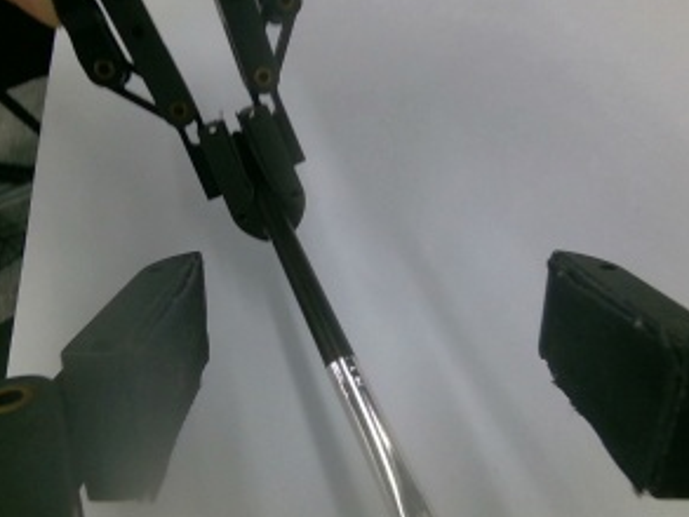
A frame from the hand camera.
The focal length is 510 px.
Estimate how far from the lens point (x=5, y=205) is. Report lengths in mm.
1270 millimetres.
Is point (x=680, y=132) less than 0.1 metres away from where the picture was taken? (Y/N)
N.
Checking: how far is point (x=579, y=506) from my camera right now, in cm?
15.2 centimetres.
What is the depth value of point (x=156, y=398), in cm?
7.3 centimetres.
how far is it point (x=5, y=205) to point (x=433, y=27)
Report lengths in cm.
134.1 centimetres.
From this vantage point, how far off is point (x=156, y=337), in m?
0.072 metres.
